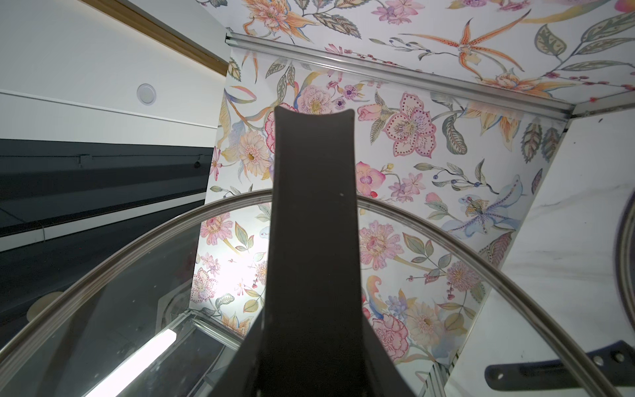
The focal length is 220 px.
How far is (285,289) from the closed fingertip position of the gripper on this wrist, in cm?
3.4

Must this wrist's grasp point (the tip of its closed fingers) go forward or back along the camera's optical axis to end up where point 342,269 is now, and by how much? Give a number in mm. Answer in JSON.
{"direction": "back", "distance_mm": 23}

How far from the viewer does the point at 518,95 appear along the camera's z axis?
52.8 cm

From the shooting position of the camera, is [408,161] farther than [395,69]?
Yes

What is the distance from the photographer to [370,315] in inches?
29.43

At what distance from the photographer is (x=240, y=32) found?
0.717m

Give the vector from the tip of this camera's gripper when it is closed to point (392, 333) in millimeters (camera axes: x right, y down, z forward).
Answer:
(272, 391, 638)

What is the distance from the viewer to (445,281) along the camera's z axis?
2.184 ft

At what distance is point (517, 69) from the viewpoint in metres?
0.446

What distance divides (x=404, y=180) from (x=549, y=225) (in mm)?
309

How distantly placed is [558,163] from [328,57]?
0.595 metres

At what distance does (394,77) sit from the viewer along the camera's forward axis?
0.611 m

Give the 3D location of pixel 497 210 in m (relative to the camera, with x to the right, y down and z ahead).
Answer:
(0.509, 0.051, 0.601)

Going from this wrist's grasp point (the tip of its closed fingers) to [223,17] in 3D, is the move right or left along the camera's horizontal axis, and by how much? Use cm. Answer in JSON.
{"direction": "left", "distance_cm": 25.5}

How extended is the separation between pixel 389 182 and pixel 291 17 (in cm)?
48.4

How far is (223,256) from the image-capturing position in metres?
0.887

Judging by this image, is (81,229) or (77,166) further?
(77,166)

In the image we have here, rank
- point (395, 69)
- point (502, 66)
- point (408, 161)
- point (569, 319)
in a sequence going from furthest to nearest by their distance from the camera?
point (408, 161), point (395, 69), point (502, 66), point (569, 319)

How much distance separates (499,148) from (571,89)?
0.160 meters

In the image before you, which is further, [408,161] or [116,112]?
[116,112]

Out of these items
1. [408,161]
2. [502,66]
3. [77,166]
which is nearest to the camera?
[502,66]

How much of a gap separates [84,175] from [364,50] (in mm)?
2476

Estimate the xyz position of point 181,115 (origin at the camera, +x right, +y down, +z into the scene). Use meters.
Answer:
(-1.138, -0.617, 1.955)

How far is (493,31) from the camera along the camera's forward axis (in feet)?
1.202

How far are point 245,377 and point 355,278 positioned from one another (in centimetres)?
4.2

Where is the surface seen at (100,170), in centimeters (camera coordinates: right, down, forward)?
(-190.4, -16.3, 200.9)

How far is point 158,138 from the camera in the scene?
1.835m
